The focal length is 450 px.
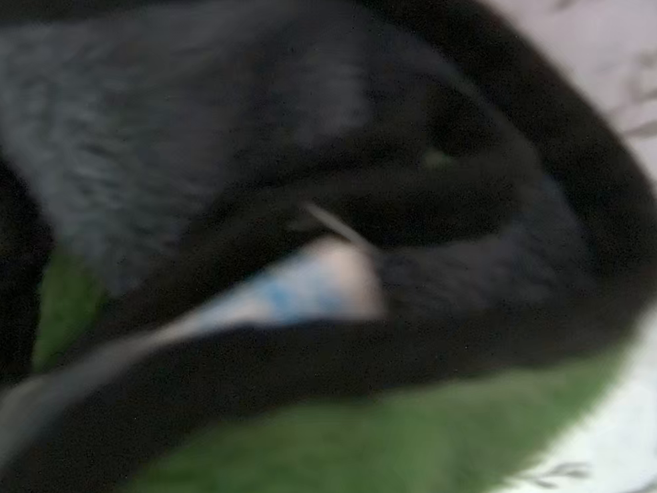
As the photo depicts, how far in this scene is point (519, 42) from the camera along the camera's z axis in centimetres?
6.4

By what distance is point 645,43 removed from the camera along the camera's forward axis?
0.063 metres

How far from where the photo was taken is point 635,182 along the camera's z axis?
72 millimetres

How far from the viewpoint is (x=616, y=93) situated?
2.61 inches

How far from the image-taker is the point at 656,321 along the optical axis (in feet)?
0.276

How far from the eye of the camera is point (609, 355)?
0.267 ft

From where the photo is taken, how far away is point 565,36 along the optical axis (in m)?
0.063
